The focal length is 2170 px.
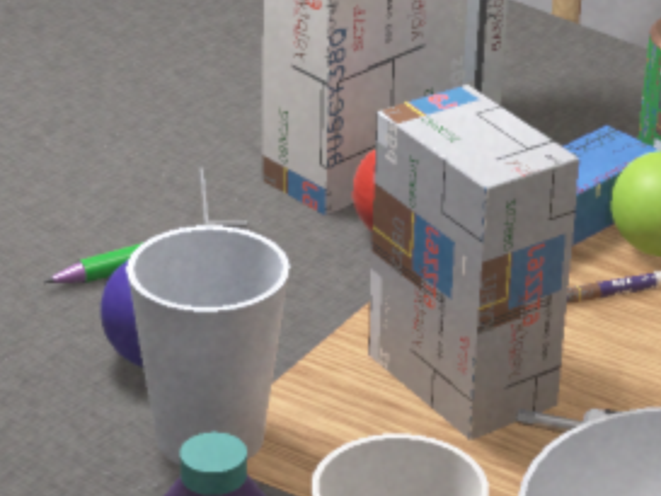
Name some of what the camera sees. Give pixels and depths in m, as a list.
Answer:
- cup [209, 347]: 1.109 m

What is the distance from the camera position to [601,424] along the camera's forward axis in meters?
1.119

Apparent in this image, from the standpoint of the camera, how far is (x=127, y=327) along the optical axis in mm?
1204

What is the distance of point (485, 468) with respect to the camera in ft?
3.824

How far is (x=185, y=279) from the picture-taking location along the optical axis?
1171 millimetres

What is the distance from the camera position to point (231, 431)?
1.148 m

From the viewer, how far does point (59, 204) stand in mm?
1396
